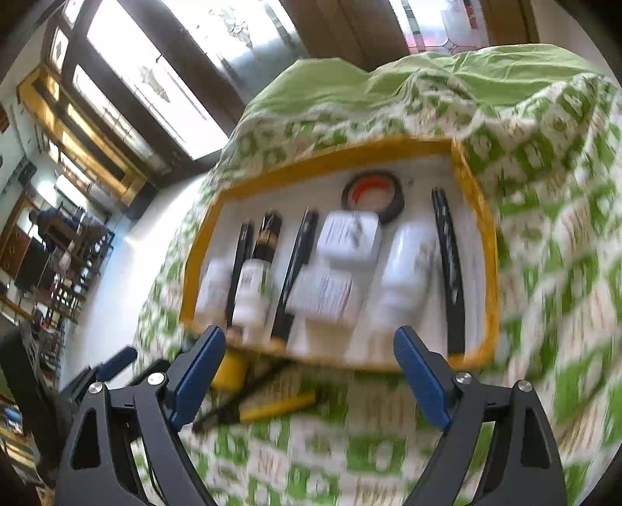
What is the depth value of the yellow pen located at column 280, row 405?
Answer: Roughly 6.8 inches from the viewpoint.
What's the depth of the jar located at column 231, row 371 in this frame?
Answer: The camera is 7.5 inches from the jar located at column 231, row 371.
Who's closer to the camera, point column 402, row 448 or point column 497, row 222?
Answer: That would be point column 402, row 448.
